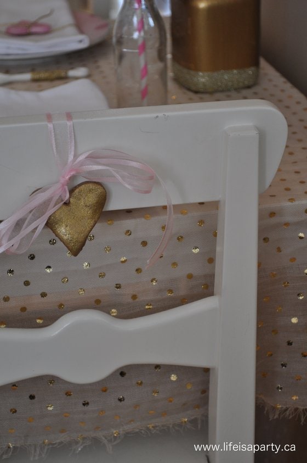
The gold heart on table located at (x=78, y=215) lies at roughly 74.9 centimetres from the camera.
